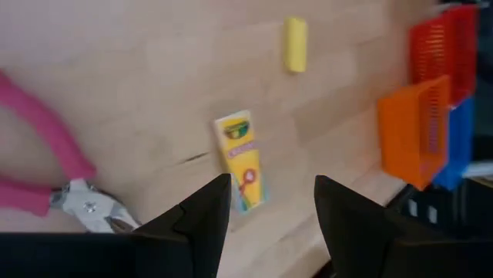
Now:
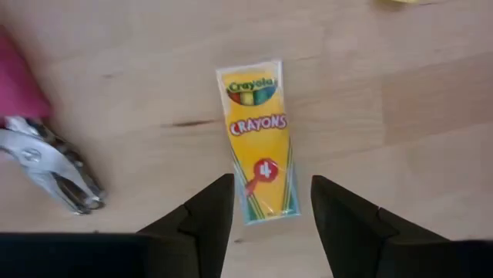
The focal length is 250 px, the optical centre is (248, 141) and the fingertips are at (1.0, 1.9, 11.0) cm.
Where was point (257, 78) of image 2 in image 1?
[240, 121]
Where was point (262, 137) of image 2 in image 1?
[245, 156]
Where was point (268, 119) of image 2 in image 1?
[247, 144]
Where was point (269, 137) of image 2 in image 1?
[249, 155]
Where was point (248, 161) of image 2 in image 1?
[239, 172]
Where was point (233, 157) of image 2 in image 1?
[230, 173]
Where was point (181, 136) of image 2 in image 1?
[189, 166]
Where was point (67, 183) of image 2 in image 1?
[118, 223]
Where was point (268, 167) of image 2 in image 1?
[251, 174]
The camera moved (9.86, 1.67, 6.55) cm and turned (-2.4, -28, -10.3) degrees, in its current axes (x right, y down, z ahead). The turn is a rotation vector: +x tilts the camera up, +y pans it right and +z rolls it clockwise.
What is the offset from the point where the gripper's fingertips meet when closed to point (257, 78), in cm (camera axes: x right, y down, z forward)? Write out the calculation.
In image 1: (240, 121)
Lens distortion: small
With the camera's turn undone = (240, 121) rotated by (2.4, 28, 10.3) degrees = (376, 118)
Shift in x = 376 - 257 = 119 px
Pixels from centre = 376 - 248 = 128 px
Depth = (focal length · move right - pixels from centre · move ahead) / shift = (250 · 9.86 - 128 · 6.55) / 119 = (2465 - 838.4) / 119 = 1626.6 / 119 = 13.7 cm
Right of the camera = (x - centre x) · depth / focal length = (257 - 248) · 13.7 / 250 = 0.5 cm
Down from the camera = (y - centre y) · depth / focal length = (78 - 141) · 13.7 / 250 = -3.5 cm
Offset = (right, down, depth) - fingertips = (0.5, -3.5, 13.7) - (1.0, 1.9, 11.0) = (-0.5, -5.4, 2.7) cm
Between the fingers? no
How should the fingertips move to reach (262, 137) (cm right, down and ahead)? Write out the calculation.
In image 1: (245, 156)
Lens distortion: small
With the camera's turn undone = (245, 156) rotated by (2.4, 28, 10.3) degrees = (374, 158)
Shift in x = 374 - 262 = 112 px
Pixels from centre = 374 - 248 = 126 px
Depth = (focal length · move right - pixels from centre · move ahead) / shift = (250 · 9.86 - 126 · 6.55) / 112 = (2465 - 825.3) / 112 = 1639.7 / 112 = 14.6 cm
Right of the camera = (x - centre x) · depth / focal length = (262 - 248) · 14.6 / 250 = 0.8 cm
Down from the camera = (y - centre y) · depth / focal length = (137 - 141) · 14.6 / 250 = -0.2 cm
Offset = (right, down, depth) - fingertips = (0.8, -0.2, 14.6) - (1.0, 1.9, 11.0) = (-0.2, -2.1, 3.6) cm
Between the fingers? no
